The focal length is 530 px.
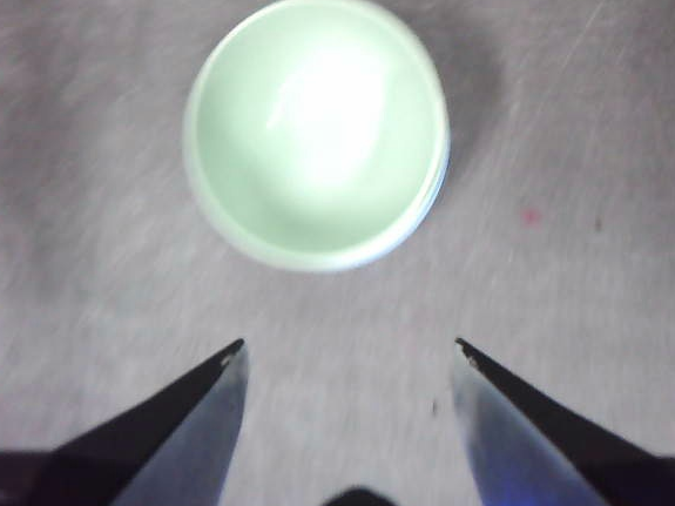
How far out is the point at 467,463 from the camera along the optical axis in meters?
0.32

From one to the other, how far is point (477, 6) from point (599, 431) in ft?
1.01

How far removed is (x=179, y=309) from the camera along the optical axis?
0.37 meters

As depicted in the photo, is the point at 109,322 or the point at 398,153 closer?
the point at 398,153

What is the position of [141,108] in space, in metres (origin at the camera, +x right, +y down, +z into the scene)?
(-0.142, -0.105, 0.389)

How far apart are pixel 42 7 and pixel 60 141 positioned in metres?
0.11

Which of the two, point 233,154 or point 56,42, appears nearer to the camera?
point 233,154

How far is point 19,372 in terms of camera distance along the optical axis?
0.41m

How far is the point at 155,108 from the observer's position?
1.268 ft

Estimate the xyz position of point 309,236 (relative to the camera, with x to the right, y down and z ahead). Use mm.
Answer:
(-16, -9, 299)

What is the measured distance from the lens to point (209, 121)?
292 millimetres

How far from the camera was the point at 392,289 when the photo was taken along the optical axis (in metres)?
0.34

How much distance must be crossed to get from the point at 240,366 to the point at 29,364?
1.163ft

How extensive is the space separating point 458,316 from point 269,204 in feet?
0.44

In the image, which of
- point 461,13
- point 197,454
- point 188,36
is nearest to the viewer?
point 197,454

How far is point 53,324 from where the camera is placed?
399 mm

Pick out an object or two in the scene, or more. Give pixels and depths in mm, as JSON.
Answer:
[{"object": "stacked bowls", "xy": [319, 130], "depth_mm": 333}]

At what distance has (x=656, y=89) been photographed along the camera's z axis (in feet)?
0.99
